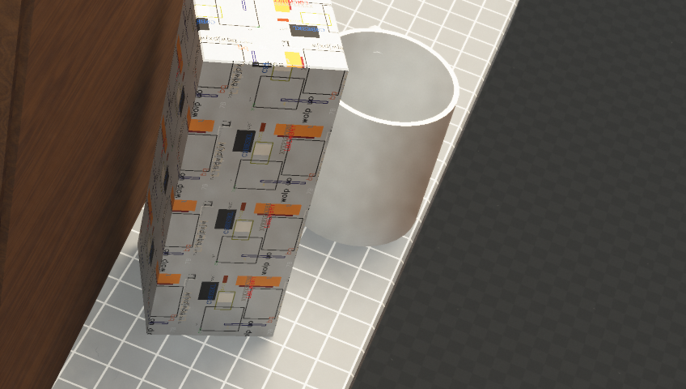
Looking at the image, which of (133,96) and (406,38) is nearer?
(133,96)

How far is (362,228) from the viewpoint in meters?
0.964

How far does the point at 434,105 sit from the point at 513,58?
149.3cm

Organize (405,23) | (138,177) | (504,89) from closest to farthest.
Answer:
(138,177), (405,23), (504,89)

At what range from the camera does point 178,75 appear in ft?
2.699

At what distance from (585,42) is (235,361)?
1718 millimetres

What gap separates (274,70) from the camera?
0.769 metres

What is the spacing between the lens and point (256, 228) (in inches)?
33.16

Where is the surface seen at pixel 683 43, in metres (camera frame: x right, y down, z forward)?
(0.538, -0.238, 2.576)

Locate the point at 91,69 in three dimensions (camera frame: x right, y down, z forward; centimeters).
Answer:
(-10.5, -5.2, 68.4)

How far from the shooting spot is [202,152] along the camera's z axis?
79.9 cm

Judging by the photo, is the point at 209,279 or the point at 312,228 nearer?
the point at 209,279

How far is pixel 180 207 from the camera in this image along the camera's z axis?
82.3 cm

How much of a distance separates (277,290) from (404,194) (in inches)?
4.56

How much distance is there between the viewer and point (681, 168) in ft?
7.691

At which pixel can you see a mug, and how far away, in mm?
[380,153], 923 mm

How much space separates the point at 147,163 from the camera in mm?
921

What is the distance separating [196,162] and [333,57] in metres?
0.087
